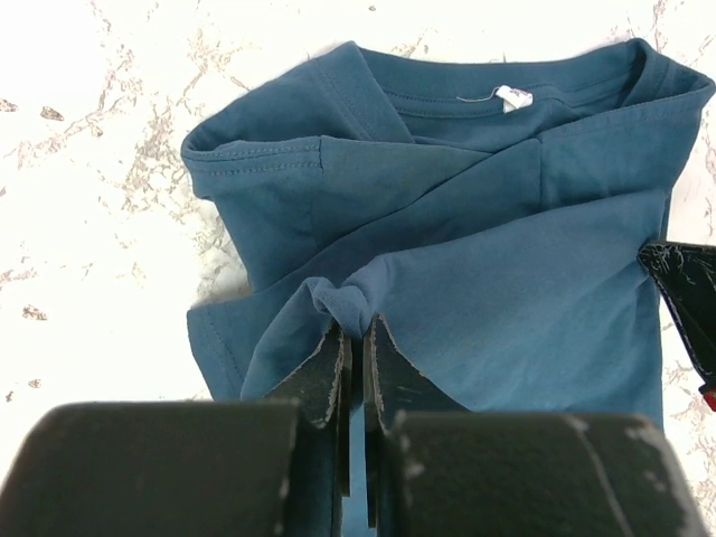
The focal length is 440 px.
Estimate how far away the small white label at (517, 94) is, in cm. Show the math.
True span: about 1.5 cm
Edges: (502, 99), (528, 91)
Span in pixels = sqrt((528 - 502)^2 + (99 - 91)^2) = 27 px
Distance = focal length * true span / span in pixels = 440 * 1.5 / 27 = 24.4 cm
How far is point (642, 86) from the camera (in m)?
0.239
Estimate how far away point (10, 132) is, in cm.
18.8
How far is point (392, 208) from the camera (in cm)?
21.7
